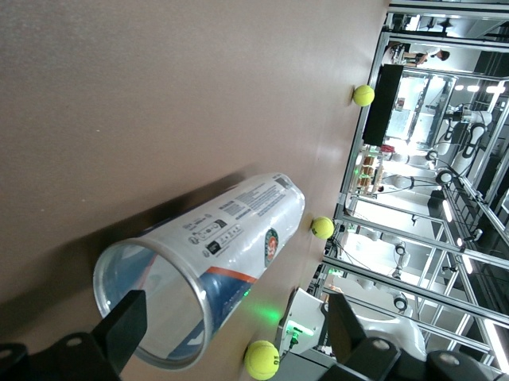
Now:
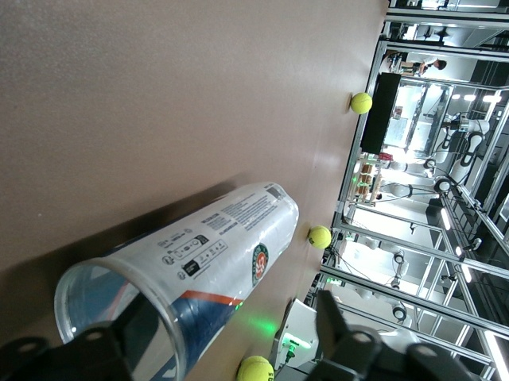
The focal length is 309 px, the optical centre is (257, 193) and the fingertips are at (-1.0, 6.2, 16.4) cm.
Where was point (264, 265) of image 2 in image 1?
[274, 248]
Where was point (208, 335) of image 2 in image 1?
[229, 307]
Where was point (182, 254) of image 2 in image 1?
[205, 235]
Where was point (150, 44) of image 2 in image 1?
[173, 47]
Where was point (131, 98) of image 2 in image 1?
[157, 96]
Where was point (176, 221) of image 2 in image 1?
[196, 208]
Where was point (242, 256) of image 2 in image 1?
[256, 239]
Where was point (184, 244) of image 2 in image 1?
[205, 227]
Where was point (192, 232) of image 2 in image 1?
[212, 216]
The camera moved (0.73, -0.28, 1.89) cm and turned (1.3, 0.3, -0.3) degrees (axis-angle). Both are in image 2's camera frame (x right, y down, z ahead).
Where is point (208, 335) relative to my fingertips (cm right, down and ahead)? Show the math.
In image 1: (229, 307)
Lens distortion: small
With the camera's turn undone = (229, 307) rotated by (-1.3, -0.3, 0.3) degrees = (226, 315)
Parallax in y = 315 - 335 = -20 px
Pixels from centre = 315 - 193 = 122 px
Depth = (focal length * move down - pixels from centre * move ahead) / parallax = (309 * (-0.28) - 122 * 1.89) / (-20) = (-86.52 - 230.58) / (-20) = -317.1 / (-20) = 15.9 cm
Right of the camera = (x - centre x) * depth / focal length = (208 - 257) * 15.9 / 309 = -2.5 cm
Down from the camera = (y - centre y) * depth / focal length = (335 - 193) * 15.9 / 309 = 7.3 cm
From the fingertips = (right, down, depth) - fingertips = (-2.5, 7.3, 15.9) - (-1.0, 6.2, 16.4) = (-1.5, 1.1, -0.5) cm
Would the fingertips close on that exact spot? maybe
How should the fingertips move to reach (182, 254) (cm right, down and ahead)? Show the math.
In image 1: (205, 235)
Lens distortion: small
With the camera's turn undone = (205, 235) rotated by (-1.3, -0.3, 0.3) degrees = (203, 242)
Parallax in x = 203 - 182 = 21 px
Pixels from centre = 203 - 257 = -54 px
Depth = (focal length * move right - pixels from centre * move ahead) / parallax = (309 * 0.73 - (-54) * 1.89) / 21 = (225.57 - (-102.06)) / 21 = 327.63 / 21 = 15.6 cm
Right of the camera = (x - centre x) * depth / focal length = (182 - 257) * 15.6 / 309 = -3.8 cm
Down from the camera = (y - centre y) * depth / focal length = (254 - 193) * 15.6 / 309 = 3.1 cm
From the fingertips = (right, down, depth) - fingertips = (-3.8, 3.1, 15.6) - (-1.0, 6.2, 16.4) = (-2.8, -3.1, -0.8) cm
Would the fingertips close on that exact spot? no
